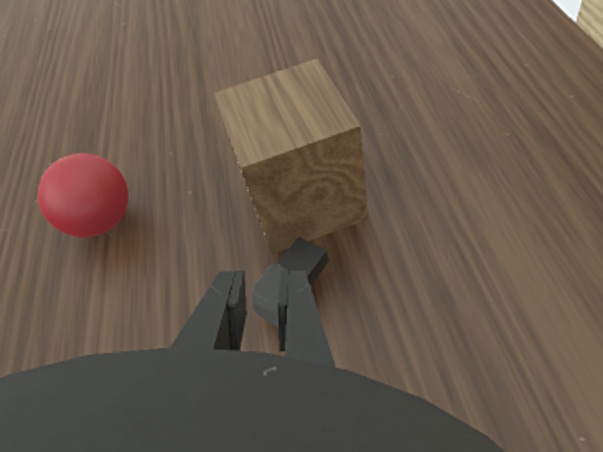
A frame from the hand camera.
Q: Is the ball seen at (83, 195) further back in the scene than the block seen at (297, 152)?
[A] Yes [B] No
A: [A] Yes
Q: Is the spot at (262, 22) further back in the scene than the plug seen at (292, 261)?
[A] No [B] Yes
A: [B] Yes
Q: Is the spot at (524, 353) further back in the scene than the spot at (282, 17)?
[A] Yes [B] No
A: [B] No
